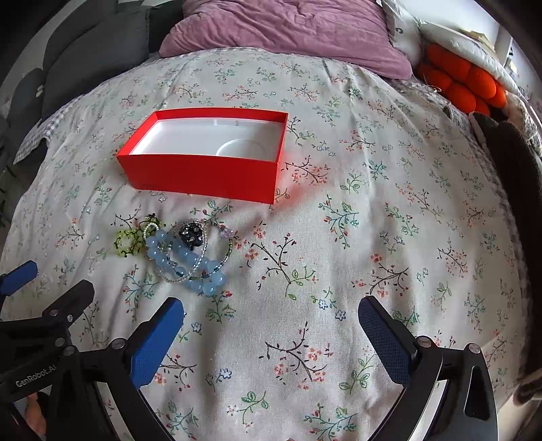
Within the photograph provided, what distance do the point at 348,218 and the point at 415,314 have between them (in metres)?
0.118

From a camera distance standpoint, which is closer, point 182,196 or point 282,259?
point 282,259

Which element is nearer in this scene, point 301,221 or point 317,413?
point 317,413

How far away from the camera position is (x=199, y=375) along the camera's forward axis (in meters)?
0.133

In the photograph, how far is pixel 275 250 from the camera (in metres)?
0.186

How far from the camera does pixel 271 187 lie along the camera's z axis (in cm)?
18.9

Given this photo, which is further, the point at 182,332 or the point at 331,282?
the point at 331,282

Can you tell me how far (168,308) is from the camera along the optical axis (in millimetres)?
90

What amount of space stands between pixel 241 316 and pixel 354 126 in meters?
0.308

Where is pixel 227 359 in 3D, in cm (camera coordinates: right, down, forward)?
(-3.4, 9.2, 13.8)

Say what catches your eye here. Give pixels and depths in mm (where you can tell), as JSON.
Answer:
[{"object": "dark ornament", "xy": [192, 233], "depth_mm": 180}, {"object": "open red box", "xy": [203, 176], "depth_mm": 186}, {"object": "purple pillow", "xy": [288, 31]}, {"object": "dark cloth", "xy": [511, 162]}, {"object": "light blue bead bracelet", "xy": [190, 262]}]

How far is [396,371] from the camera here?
0.061 metres

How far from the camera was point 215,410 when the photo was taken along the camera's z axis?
117 mm

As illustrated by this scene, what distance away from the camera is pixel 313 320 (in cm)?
15.7

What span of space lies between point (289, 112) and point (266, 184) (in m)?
0.175

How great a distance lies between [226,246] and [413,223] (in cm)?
20.8

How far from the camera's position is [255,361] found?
13.9 centimetres

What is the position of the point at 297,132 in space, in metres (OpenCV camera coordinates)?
(0.036, -0.148, 0.264)
